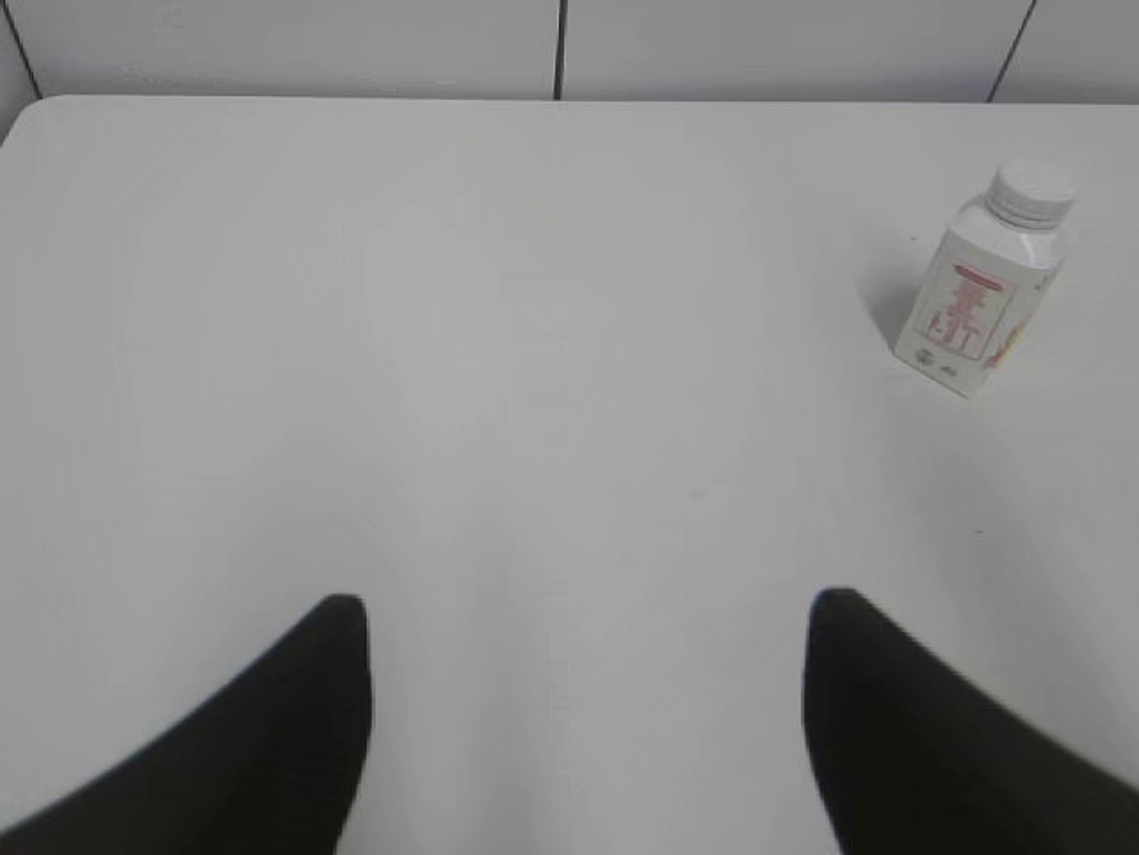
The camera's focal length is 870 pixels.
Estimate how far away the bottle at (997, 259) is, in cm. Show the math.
True size ≈ 12.0 cm
Edges: (929, 376), (1052, 165)
Apparent size = √((1052 − 929)² + (376 − 165)²) = 244 px
Depth = focal length × true size ÷ apparent size = 870 × 12.0 ÷ 244 = 42.8 cm
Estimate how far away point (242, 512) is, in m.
0.413
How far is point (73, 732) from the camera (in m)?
0.344
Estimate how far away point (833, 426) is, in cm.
45.5
